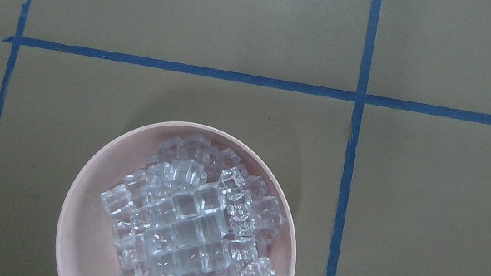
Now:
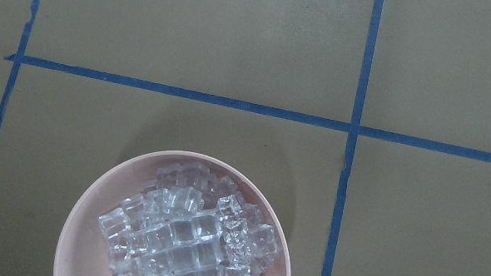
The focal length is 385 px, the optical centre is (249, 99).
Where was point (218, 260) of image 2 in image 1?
[222, 234]
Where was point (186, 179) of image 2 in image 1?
[187, 153]
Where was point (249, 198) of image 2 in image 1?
[252, 170]
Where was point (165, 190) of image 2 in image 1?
[166, 164]
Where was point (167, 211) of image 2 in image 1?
[169, 185]
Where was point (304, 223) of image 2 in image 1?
[311, 195]
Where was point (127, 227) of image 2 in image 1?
[130, 203]
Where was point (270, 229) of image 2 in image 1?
[275, 200]
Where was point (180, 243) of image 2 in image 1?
[183, 217]
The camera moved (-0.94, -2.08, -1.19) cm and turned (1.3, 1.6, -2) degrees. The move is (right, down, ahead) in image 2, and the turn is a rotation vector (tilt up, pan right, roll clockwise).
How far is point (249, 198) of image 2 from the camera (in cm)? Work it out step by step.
In image 1: (252, 170)
Lens distortion: small
Corrected for the turn = (252, 170) rotated by (-1.3, -1.6, 2) degrees = (239, 179)
Disparity in y = 179 − 198 = -19 px
Pixels from centre = 179 − 99 = 80 px
Depth = (focal length × move down − pixels from centre × move ahead) / disparity = (385 × (-2.08) − 80 × (-1.19)) / (-19) = (-800.8 − (-95.2)) / (-19) = -705.6 / (-19) = 37.1 cm
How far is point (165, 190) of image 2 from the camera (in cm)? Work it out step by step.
In image 1: (166, 164)
Lens distortion: small
Corrected for the turn = (166, 164) rotated by (-1.3, -1.6, 2) degrees = (152, 170)
Disparity in y = 170 − 190 = -20 px
Pixels from centre = 170 − 99 = 71 px
Depth = (focal length × move down − pixels from centre × move ahead) / disparity = (385 × (-2.08) − 71 × (-1.19)) / (-20) = (-800.8 − (-84.49)) / (-20) = -716.31 / (-20) = 35.8 cm
